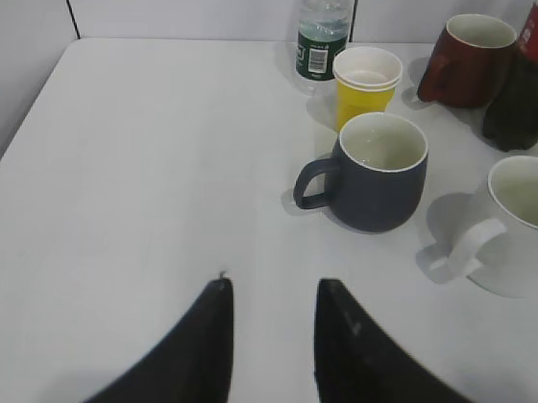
<question>how far left or right do the fingers have to go to be in line with the gray cup seen at (379, 170)
(Unit: millimetres) Reply in plain English.</question>
<answer>It's 90 millimetres to the right.</answer>
<question>How far is the gray cup seen at (379, 170) beyond where the jaws currently end, along the gripper axis? (Unit: millimetres) Reply in plain English.</question>
<answer>Roughly 265 millimetres ahead of the tips.</answer>
